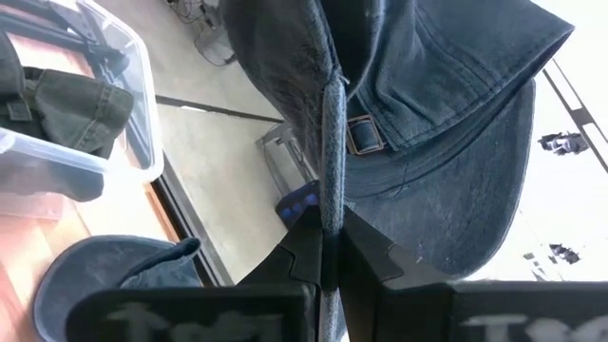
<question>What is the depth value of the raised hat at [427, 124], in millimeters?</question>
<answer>Estimated at 158 mm.</answer>
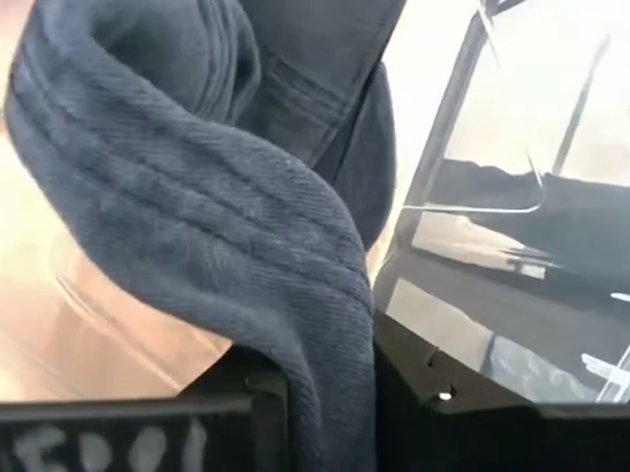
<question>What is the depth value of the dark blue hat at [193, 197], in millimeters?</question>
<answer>Estimated at 83 mm.</answer>
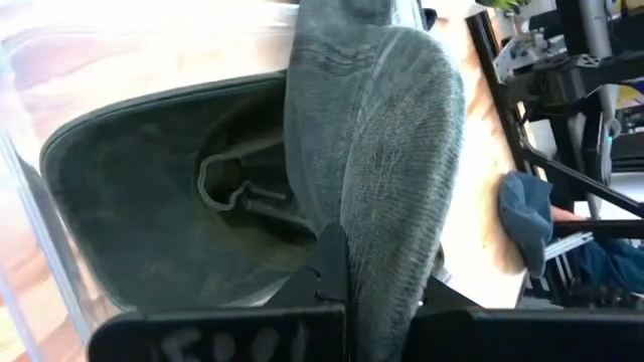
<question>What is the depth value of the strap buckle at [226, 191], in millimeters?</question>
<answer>Estimated at 240 mm.</answer>
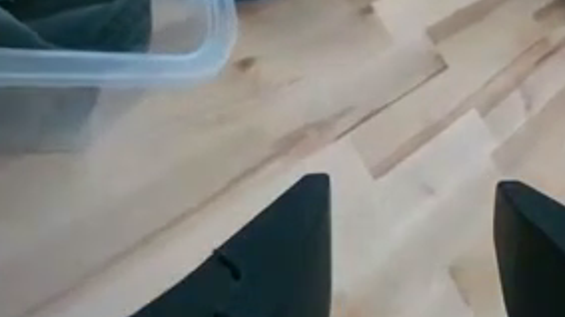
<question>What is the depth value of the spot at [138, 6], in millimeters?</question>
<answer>Estimated at 322 mm.</answer>
